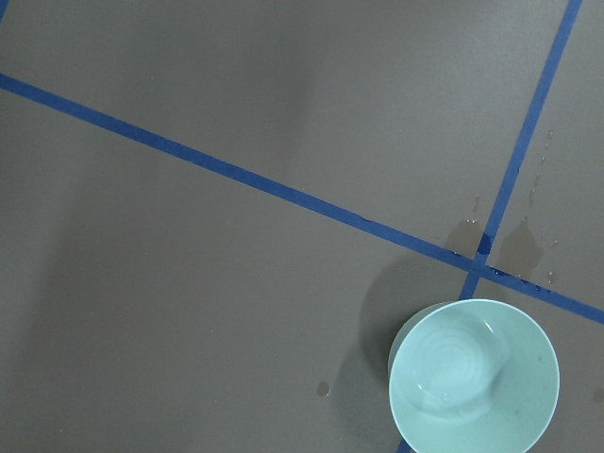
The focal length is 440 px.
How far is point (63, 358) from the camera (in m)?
0.33
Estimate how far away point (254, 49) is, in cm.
32.3
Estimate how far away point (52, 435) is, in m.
0.33
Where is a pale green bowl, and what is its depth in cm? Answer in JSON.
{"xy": [475, 377], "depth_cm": 33.6}
